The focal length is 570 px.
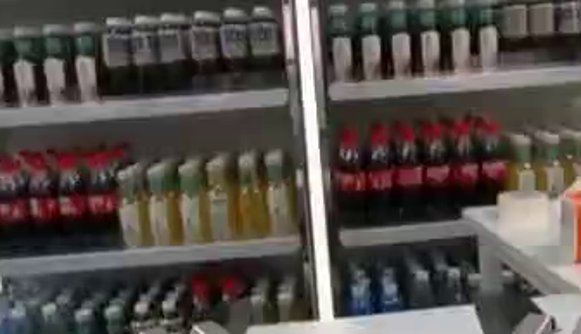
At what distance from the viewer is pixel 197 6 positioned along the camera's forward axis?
5.512 feet

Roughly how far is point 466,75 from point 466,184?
0.27m

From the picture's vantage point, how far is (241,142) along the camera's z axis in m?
1.75

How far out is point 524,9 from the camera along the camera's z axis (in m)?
1.39

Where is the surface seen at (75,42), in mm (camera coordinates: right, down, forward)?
(-519, -302, 1464)

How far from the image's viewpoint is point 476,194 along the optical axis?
1412mm

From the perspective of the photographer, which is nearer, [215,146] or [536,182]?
[536,182]

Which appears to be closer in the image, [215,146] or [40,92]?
[40,92]

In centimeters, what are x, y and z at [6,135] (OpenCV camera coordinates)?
(-82.7, -8.9, 176.9)

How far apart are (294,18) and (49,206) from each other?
750 mm

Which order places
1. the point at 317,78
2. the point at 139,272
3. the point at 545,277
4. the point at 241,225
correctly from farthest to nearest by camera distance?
1. the point at 139,272
2. the point at 241,225
3. the point at 317,78
4. the point at 545,277

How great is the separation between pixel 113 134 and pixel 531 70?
1.18 metres

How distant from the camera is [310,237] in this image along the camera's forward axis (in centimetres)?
128.3

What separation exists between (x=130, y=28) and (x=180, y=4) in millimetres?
256

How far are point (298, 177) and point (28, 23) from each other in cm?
100.3

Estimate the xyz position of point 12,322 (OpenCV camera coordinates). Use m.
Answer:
(-0.666, 0.377, 1.440)

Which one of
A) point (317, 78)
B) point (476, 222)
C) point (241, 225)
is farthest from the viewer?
point (241, 225)

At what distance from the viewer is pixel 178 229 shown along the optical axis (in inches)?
56.51

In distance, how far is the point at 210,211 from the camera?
1.42 meters

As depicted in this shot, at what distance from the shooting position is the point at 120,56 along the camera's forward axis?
144.9 centimetres

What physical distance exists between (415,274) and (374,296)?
122mm

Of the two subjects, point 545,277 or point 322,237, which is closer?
point 545,277

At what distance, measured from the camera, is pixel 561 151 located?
1.39m
